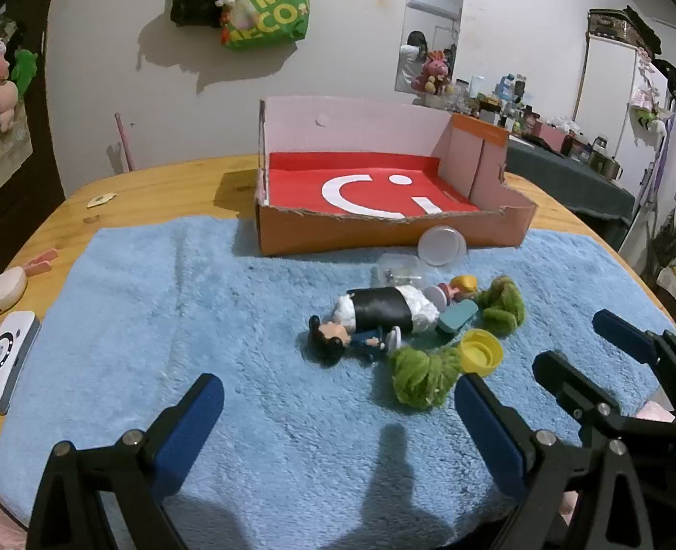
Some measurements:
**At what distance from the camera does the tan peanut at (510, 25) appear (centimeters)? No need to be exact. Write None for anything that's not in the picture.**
None

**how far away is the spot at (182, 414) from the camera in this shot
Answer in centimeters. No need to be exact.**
8 centimetres

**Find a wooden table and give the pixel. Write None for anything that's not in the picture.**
(156, 186)

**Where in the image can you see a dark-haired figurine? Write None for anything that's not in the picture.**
(338, 340)

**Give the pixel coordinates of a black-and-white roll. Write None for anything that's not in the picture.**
(386, 309)

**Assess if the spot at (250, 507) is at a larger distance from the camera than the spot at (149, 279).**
nope

